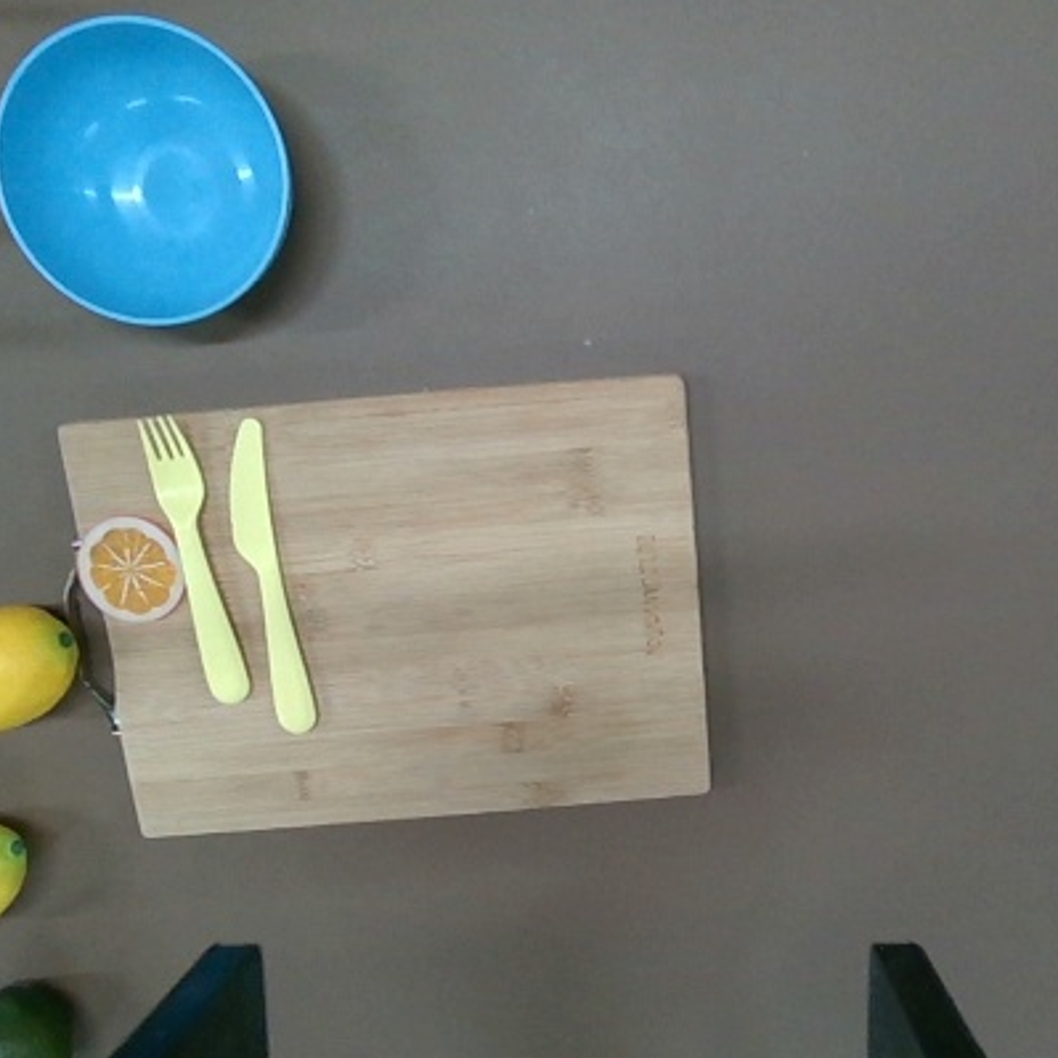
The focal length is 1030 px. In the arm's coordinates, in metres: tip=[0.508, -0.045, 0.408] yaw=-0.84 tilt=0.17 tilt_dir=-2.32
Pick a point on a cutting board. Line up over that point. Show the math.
Cutting board: at (486, 547)
Where the gripper would land: (602, 502)
Gap right in the picture: about -0.062 m
Gap up in the picture: about -0.023 m
Picture right, in the arm's axes = (cos(yaw), sin(yaw)) = (cos(-0.84), sin(-0.84)) = (0.667, -0.745)
Picture up, in the arm's axes = (-sin(yaw), cos(yaw)) = (0.745, 0.667)
Move = gap right * picture right + gap up * picture up = -0.062 * (0.667, -0.745) + (-0.023) * (0.745, 0.667) = (-0.058, 0.031) m
New position = tip + move = (0.508, -0.045) + (-0.058, 0.031) = (0.450, -0.014) m
Distance to move = sqrt((-0.058)^2 + 0.031^2) = 0.066 m
Lined up to begin with (within 0.02 m)? 0.066 >= 0.02, so no
